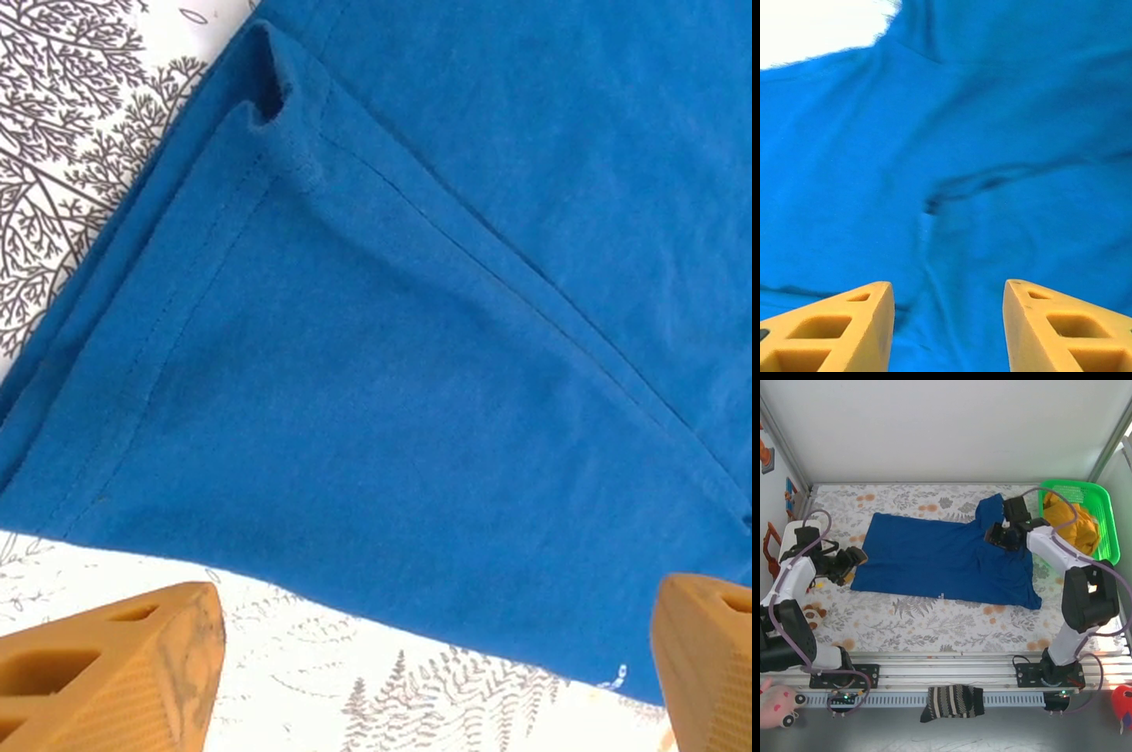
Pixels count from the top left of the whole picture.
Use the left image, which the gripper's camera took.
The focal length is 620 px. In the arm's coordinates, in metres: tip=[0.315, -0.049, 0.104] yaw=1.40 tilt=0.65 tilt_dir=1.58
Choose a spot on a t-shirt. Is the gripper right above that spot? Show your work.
T-shirt: pixel (527, 318)
Where the gripper would land: (231, 425)
Gap right in the picture ≈ 0.104 m
Gap up in the picture ≈ 0.012 m
Picture right, in the arm's axes = (cos(yaw), sin(yaw)) = (cos(1.40), sin(1.40)) = (0.170, 0.985)
Picture up, in the arm's axes = (-sin(yaw), cos(yaw)) = (-0.985, 0.170)
Move = gap right × picture right + gap up × picture up = 0.104 × (0.170, 0.985) + 0.012 × (-0.985, 0.170) = (0.006, 0.104) m
Target = tip + move = (0.315, -0.049) + (0.006, 0.104) = (0.321, 0.055) m
Distance to move = √(0.006² + 0.104²) = 0.104 m
Lined up (within 0.02 m)? 0.104 ≥ 0.02, so no
